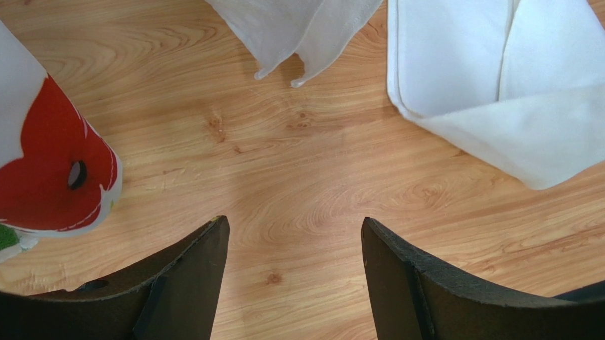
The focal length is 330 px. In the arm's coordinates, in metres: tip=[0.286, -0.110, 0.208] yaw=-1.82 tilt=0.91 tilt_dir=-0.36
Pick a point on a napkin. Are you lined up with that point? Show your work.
Napkin: pixel (500, 64)
Going straight down, the gripper lands at: (268, 206)
Offset right in the image ≈ 0.272 m
Offset up in the image ≈ 0.171 m
Image right, in the arm's axes = (cos(yaw), sin(yaw)) = (cos(-1.82), sin(-1.82)) = (-0.247, -0.969)
Image up, in the arm's axes = (-sin(yaw), cos(yaw)) = (0.969, -0.247)
Move = offset right × image right + offset up × image up = 0.272 × (-0.247, -0.969) + 0.171 × (0.969, -0.247) = (0.099, -0.306) m
New position = tip + move = (0.286, -0.110) + (0.099, -0.306) = (0.385, -0.416) m
Distance to move = √(0.099² + (-0.306)²) = 0.322 m
Lined up (within 0.02 m)? 0.322 ≥ 0.02, so no
